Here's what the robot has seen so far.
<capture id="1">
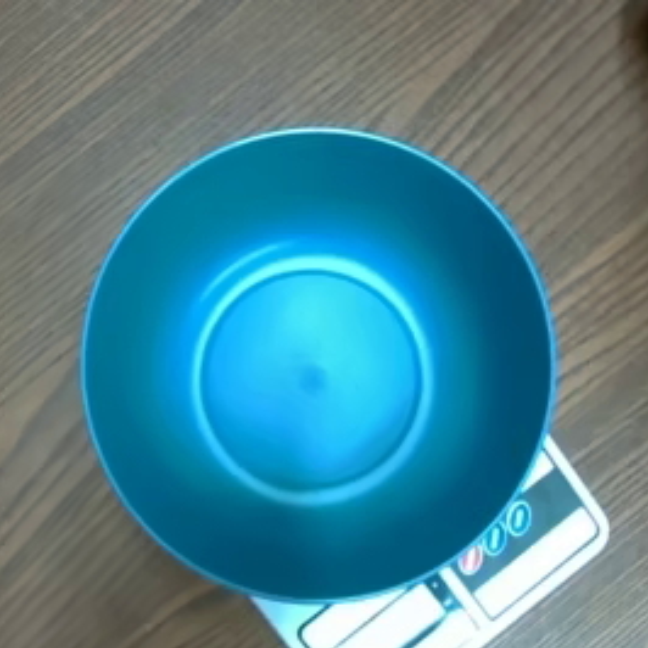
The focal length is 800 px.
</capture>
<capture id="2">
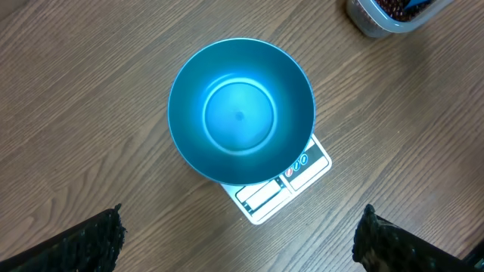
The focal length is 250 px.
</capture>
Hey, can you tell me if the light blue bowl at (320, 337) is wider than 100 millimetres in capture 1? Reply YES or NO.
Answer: YES
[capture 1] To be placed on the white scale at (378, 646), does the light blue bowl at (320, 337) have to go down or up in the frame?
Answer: down
